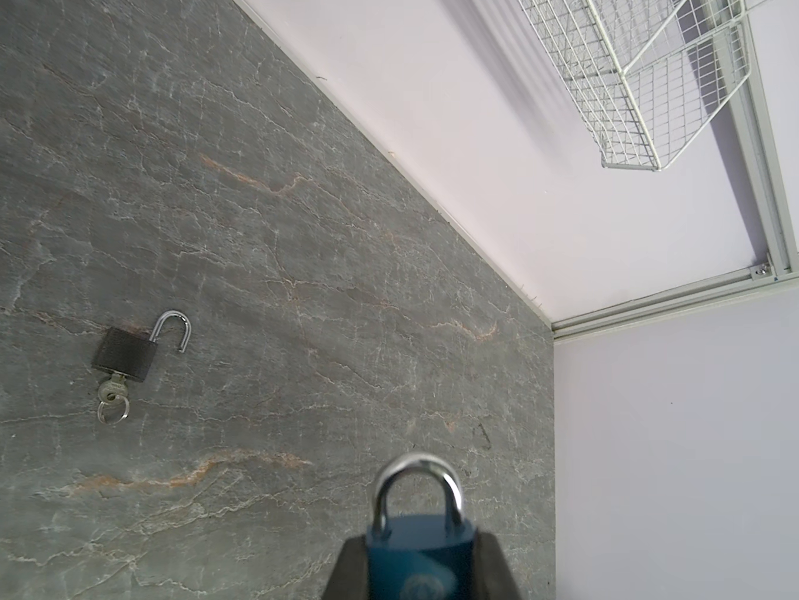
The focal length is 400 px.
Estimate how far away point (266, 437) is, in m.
0.355
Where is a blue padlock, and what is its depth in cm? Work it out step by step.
Pixel: (421, 548)
Endpoints: (367, 547), (472, 547)
Apparent span = 472 - 367 = 105 px
True span ~ 2.3 cm
Depth = focal length * true span / apparent span = 400 * 2.3 / 105 = 8.8 cm
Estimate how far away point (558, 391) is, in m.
0.816
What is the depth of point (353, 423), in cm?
42.8
